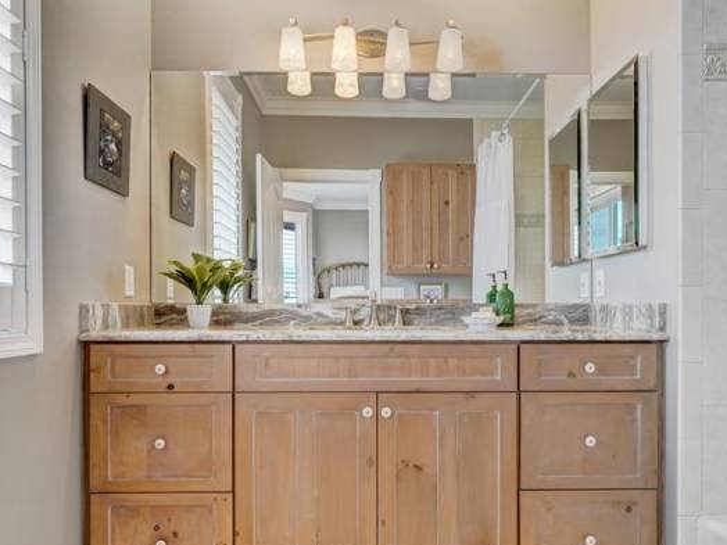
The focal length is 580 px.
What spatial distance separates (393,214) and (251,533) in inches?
52.8

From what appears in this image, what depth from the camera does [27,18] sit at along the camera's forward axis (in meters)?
1.59

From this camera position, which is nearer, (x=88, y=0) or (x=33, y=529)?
(x=33, y=529)

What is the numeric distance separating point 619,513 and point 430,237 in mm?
1241

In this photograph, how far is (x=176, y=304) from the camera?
7.87 ft

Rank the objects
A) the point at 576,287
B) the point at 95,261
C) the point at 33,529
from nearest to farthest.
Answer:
the point at 33,529 → the point at 95,261 → the point at 576,287

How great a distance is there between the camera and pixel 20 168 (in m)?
1.54

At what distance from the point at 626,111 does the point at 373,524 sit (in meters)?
1.65

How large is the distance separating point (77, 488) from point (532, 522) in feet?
4.63

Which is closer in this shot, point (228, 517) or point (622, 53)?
point (228, 517)

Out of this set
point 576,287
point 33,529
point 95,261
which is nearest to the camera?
point 33,529

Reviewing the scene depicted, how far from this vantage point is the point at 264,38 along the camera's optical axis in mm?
2519

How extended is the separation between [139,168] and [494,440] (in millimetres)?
1649

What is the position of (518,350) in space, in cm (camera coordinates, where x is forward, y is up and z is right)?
(183, -25, 49)

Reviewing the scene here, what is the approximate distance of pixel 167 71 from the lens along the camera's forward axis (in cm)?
248

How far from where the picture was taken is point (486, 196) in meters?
2.45

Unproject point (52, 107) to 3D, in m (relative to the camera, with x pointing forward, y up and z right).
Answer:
(1.69, 0.46, -0.87)

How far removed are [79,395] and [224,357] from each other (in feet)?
1.49

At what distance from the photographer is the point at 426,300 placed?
2.44 m

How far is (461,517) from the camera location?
1.78m

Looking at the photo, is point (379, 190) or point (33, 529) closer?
point (33, 529)

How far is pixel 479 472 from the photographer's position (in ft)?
5.88

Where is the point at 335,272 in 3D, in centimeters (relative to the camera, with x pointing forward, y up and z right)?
(245, 0, -12)
